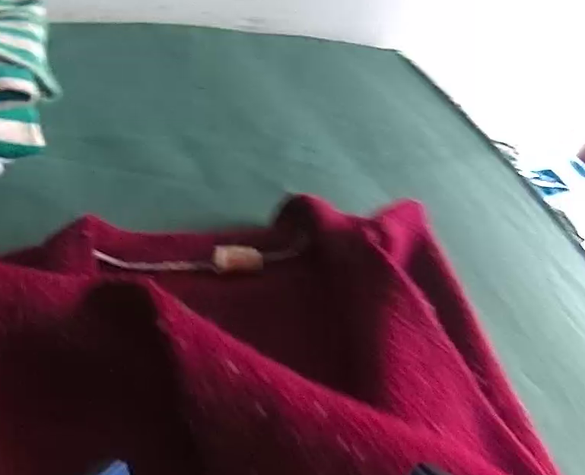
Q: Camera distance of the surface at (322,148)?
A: 16.0 inches
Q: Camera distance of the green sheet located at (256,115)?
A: 15.9 inches
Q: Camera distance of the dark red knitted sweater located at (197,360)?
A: 6.3 inches
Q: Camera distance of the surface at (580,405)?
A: 12.9 inches
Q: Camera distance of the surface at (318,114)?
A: 17.5 inches
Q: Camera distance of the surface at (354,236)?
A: 11.4 inches
